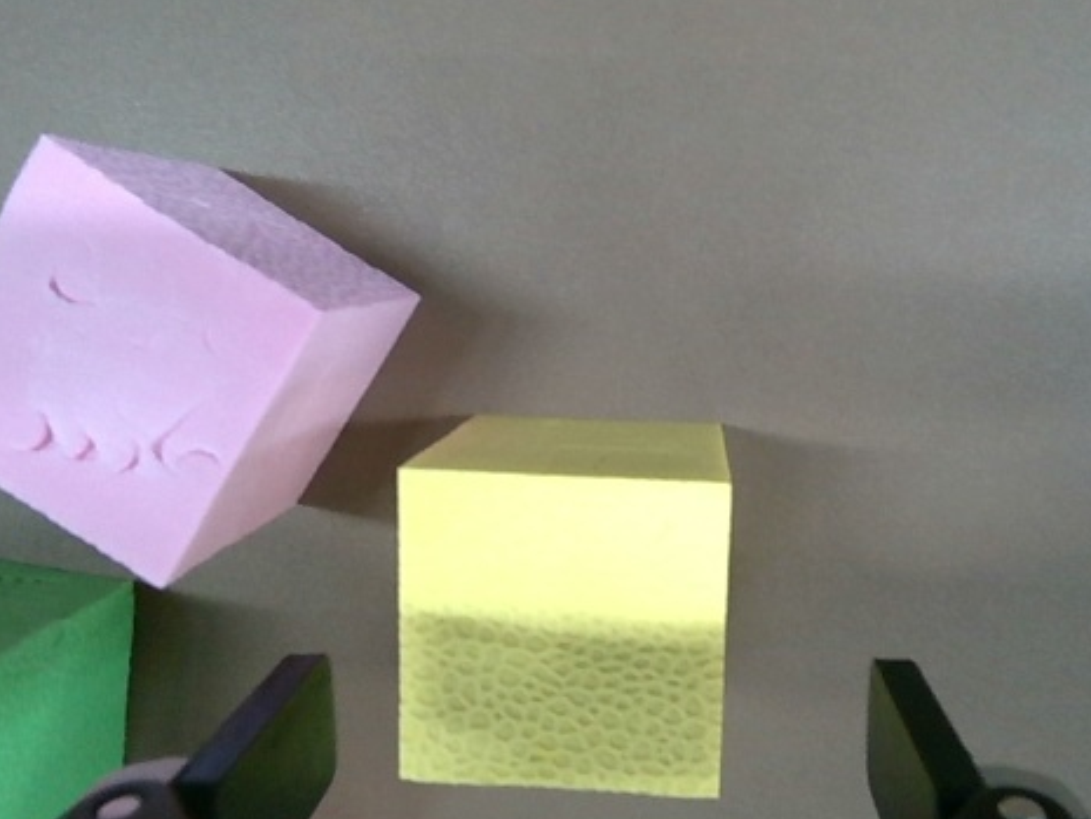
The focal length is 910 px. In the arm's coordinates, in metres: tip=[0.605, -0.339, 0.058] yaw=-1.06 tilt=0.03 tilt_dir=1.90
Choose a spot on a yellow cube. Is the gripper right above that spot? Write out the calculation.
Yellow cube: at (561, 604)
Spot straight below the gripper: (601, 703)
Offset right in the picture: about -0.006 m
Offset up in the picture: about 0.020 m
Picture right, in the arm's axes = (cos(yaw), sin(yaw)) = (cos(-1.06), sin(-1.06)) = (0.489, -0.872)
Picture up, in the arm's axes = (-sin(yaw), cos(yaw)) = (0.872, 0.489)
Move = offset right * picture right + offset up * picture up = -0.006 * (0.489, -0.872) + 0.020 * (0.872, 0.489) = (0.015, 0.015) m
Target = tip + move = (0.605, -0.339) + (0.015, 0.015) = (0.620, -0.324) m
Length of the move = sqrt(0.015^2 + 0.015^2) = 0.021 m
Lined up (within 0.02 m)? 0.021 >= 0.02, so no
